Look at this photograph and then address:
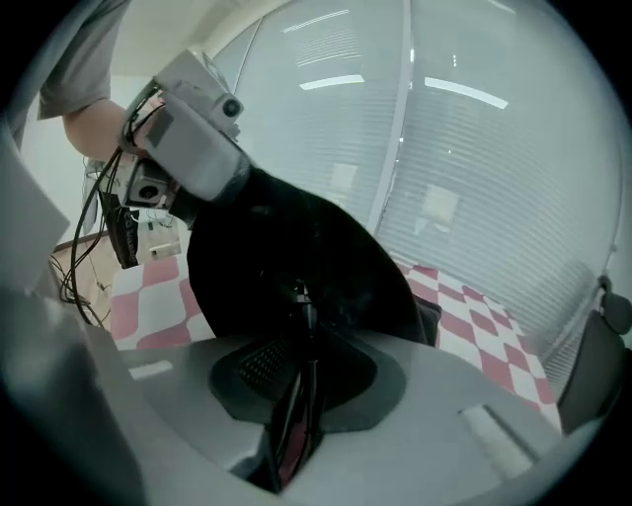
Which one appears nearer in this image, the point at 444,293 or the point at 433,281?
the point at 444,293

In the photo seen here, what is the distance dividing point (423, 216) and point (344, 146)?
0.355 metres

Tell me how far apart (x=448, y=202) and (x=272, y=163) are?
0.726 meters

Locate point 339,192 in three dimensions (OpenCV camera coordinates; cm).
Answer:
(8.8, -21.1, 51.6)

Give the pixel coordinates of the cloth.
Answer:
(295, 237)

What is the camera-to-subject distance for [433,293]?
294mm

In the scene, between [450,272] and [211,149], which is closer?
[211,149]

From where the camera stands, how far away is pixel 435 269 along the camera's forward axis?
409 millimetres

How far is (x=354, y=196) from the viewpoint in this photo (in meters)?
0.492

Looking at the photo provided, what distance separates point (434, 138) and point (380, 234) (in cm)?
35.6

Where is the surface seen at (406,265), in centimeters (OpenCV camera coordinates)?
(27.5, 4.5, 40.8)

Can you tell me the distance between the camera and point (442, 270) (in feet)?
1.303

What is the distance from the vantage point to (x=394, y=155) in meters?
0.380

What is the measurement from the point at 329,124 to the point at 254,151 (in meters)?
0.447

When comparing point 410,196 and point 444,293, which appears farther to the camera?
point 410,196

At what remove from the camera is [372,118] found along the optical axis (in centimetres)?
37.8

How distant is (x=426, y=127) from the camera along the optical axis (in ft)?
1.027

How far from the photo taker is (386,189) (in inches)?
16.63
